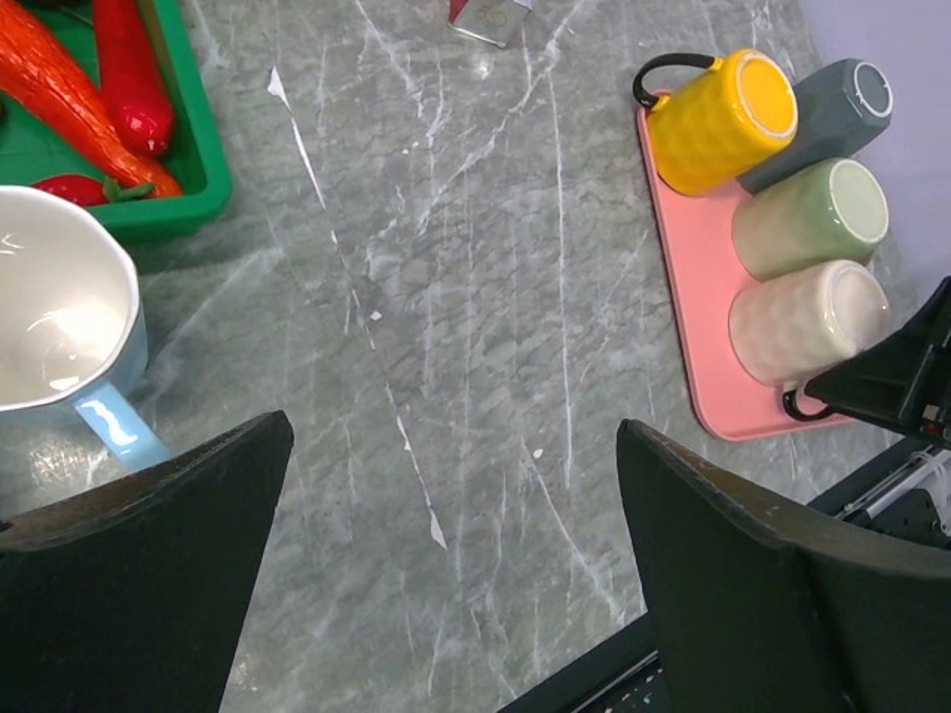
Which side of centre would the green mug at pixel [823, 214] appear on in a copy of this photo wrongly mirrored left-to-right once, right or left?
left
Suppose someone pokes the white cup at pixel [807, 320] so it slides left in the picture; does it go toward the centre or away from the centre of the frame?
toward the centre
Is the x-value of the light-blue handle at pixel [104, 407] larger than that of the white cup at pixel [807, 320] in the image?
no
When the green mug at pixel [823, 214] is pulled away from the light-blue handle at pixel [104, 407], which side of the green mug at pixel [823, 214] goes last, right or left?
left
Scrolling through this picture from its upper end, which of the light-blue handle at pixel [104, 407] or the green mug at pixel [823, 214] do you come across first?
the green mug
